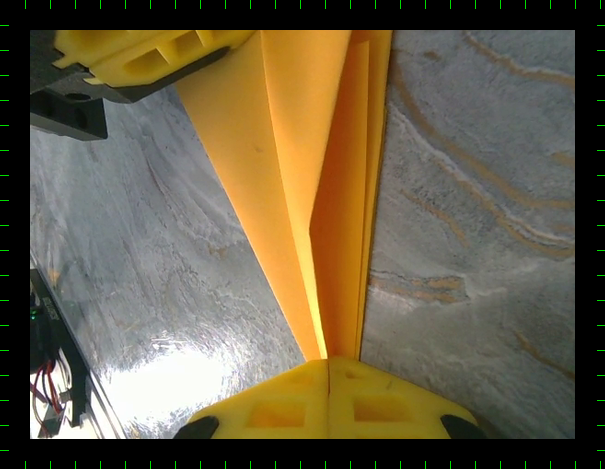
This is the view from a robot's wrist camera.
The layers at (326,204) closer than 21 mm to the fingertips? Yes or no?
no
